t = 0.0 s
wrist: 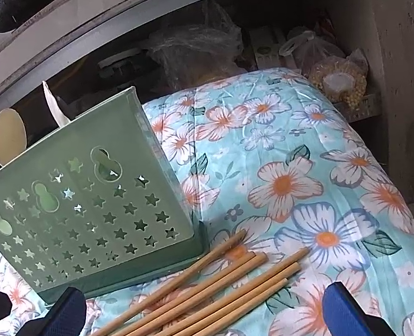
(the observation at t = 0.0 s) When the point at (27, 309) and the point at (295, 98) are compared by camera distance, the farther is the point at (295, 98).
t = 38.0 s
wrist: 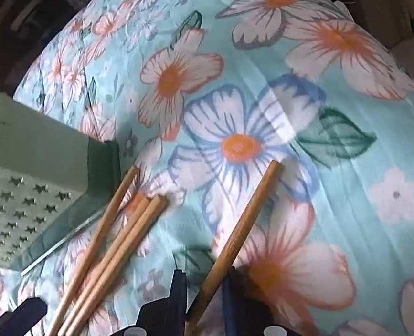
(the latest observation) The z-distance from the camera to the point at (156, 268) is 0.134 m.
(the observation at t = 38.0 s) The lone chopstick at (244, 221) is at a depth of 0.106 m.
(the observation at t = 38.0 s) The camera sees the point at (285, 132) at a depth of 0.109 m.
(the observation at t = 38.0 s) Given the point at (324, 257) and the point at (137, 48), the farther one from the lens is the point at (137, 48).
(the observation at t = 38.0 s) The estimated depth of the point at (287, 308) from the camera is 0.091 m.
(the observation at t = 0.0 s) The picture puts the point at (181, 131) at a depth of 0.388 m.
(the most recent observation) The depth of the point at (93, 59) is 0.251 m.
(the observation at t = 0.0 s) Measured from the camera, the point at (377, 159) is 0.670 m away.
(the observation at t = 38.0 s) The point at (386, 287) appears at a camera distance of 0.074 m.
